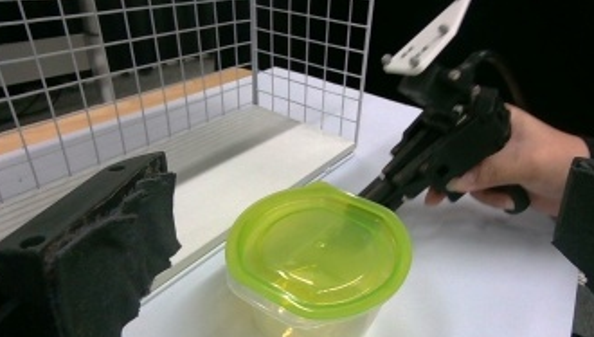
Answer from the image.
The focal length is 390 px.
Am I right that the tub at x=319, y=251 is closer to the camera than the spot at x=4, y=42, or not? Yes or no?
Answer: yes
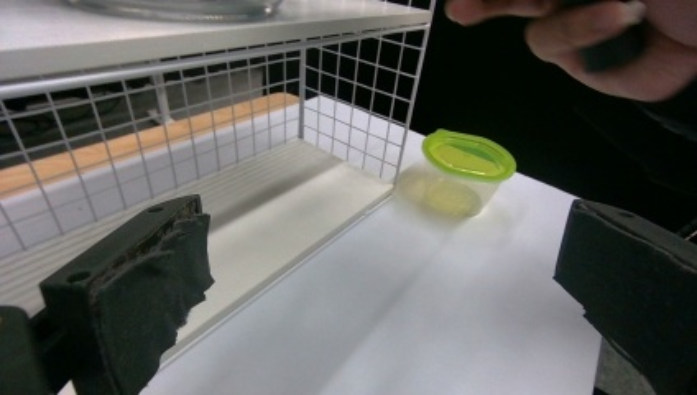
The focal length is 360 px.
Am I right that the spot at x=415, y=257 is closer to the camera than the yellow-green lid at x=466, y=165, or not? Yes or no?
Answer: yes
